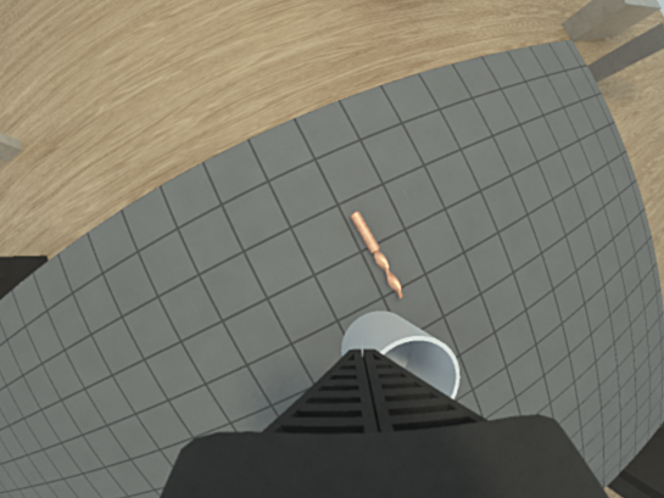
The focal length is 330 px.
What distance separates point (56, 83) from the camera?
3.626 feet

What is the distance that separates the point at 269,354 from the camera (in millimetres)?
306

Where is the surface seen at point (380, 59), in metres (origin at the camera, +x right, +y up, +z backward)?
(0.209, 0.825, -1.276)

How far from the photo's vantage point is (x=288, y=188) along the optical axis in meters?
0.310

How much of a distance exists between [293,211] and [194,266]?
108 mm

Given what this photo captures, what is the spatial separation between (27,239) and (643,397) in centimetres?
213.8

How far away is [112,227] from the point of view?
0.290 metres

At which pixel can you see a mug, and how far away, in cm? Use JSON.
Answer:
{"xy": [407, 354], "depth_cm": 31.7}

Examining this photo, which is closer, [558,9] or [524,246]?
[524,246]

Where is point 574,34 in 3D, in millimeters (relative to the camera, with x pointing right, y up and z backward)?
(1487, 1337, -1370)

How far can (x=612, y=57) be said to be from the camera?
1057mm

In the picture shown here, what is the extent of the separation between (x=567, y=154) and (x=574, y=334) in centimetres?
23.7

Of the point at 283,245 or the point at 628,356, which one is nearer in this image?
the point at 283,245

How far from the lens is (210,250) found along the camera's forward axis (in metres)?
0.301

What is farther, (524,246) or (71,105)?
(71,105)

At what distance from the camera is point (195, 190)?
30.0 centimetres

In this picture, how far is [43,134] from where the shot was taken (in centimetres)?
110.1

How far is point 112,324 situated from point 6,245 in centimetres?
157.1
